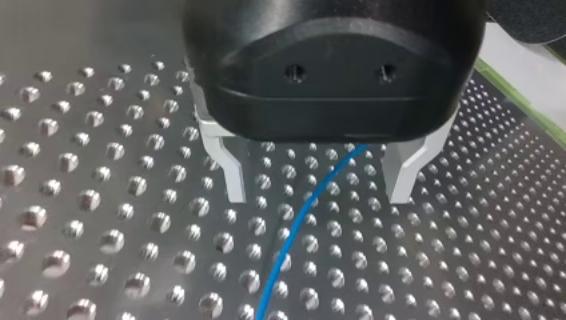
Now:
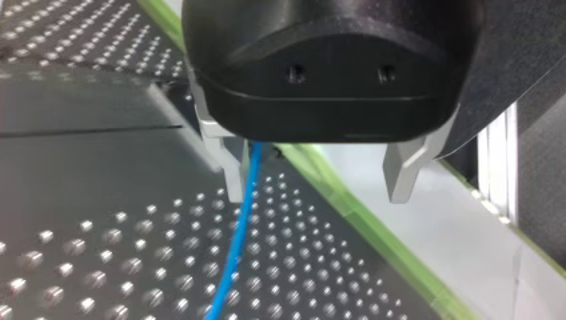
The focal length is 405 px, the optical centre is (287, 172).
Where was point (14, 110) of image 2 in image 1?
out of view
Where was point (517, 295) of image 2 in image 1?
out of view
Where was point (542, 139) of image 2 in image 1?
out of view
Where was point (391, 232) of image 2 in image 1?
[512, 87]
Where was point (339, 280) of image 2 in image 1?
[480, 104]
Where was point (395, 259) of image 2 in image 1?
[516, 102]
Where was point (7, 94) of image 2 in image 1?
out of view
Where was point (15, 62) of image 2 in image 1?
out of view
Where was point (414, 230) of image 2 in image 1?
[529, 90]
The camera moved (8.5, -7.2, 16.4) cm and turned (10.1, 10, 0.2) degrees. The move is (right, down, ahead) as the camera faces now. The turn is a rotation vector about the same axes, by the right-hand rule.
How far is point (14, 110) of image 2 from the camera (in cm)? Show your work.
In image 1: out of view, so can't triangulate
Estimated depth ~ 23.7 cm
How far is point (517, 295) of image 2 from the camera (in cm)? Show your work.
In image 1: out of view, so can't triangulate
Estimated depth ~ 46.3 cm
